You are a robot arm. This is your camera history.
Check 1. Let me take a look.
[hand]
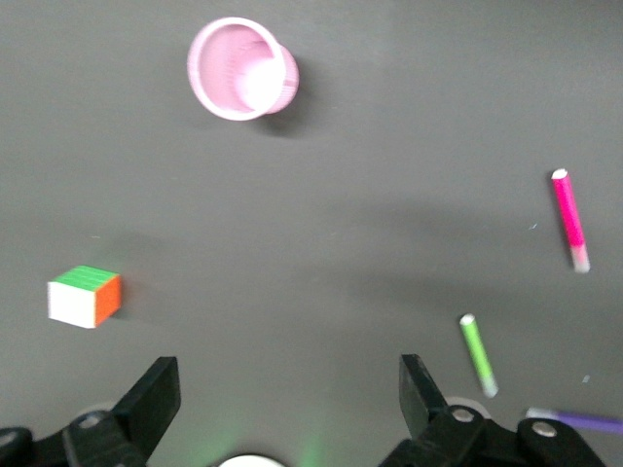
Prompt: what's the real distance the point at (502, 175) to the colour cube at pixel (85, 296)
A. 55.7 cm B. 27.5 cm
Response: A. 55.7 cm

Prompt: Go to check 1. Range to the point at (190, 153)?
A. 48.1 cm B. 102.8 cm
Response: A. 48.1 cm

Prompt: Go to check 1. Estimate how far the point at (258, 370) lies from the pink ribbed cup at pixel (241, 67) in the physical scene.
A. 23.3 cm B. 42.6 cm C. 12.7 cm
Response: B. 42.6 cm

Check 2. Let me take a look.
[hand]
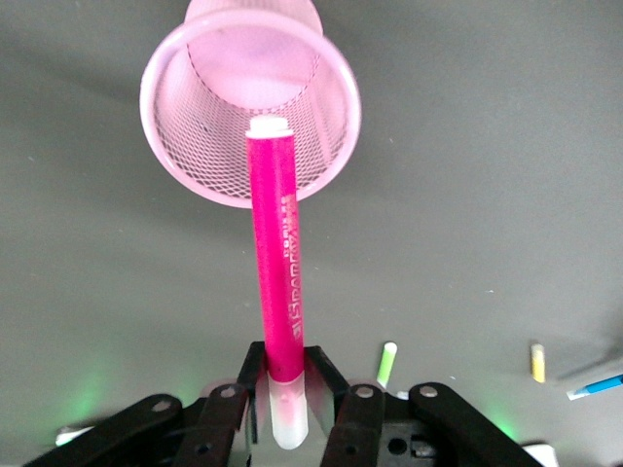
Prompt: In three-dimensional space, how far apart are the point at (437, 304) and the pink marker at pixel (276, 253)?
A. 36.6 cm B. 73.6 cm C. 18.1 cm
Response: A. 36.6 cm

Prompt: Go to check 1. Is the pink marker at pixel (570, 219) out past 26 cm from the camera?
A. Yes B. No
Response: A. Yes

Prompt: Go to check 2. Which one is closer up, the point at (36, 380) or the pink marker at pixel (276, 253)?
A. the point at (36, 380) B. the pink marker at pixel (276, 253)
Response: B. the pink marker at pixel (276, 253)

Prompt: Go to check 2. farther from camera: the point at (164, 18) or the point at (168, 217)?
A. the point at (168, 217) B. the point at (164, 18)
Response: A. the point at (168, 217)

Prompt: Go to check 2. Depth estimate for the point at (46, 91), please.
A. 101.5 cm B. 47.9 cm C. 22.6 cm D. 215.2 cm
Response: C. 22.6 cm

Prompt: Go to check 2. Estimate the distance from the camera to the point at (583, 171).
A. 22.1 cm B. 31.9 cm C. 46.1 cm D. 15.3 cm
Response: B. 31.9 cm

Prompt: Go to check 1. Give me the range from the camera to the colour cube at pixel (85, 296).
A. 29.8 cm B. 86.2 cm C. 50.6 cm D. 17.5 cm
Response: C. 50.6 cm

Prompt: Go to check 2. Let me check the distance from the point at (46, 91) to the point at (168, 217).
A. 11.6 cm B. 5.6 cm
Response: A. 11.6 cm

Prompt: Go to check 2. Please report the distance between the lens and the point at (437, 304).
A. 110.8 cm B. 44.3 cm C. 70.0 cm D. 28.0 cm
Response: B. 44.3 cm

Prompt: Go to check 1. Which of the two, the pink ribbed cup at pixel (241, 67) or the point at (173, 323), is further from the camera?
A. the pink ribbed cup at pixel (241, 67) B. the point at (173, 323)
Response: B. the point at (173, 323)

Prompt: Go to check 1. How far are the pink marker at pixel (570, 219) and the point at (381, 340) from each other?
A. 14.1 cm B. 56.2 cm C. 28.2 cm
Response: C. 28.2 cm

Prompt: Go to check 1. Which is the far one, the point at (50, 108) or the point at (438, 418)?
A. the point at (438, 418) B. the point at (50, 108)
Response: B. the point at (50, 108)

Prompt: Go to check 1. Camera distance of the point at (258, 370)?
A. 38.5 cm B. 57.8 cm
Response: B. 57.8 cm

